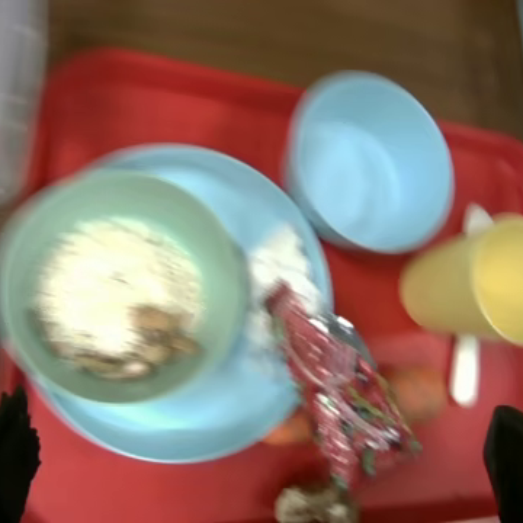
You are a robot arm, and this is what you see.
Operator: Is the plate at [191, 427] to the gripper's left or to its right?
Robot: left
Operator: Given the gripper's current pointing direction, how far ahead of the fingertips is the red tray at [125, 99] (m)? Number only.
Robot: 0.25
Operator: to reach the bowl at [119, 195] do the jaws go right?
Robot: No.
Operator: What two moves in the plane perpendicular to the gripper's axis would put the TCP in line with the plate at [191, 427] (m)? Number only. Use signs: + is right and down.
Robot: (-0.04, 0.14)
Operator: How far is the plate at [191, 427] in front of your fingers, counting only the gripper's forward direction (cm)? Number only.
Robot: 14
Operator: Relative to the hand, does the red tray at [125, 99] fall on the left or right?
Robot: left
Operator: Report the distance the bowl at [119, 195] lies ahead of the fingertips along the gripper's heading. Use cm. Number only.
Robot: 18
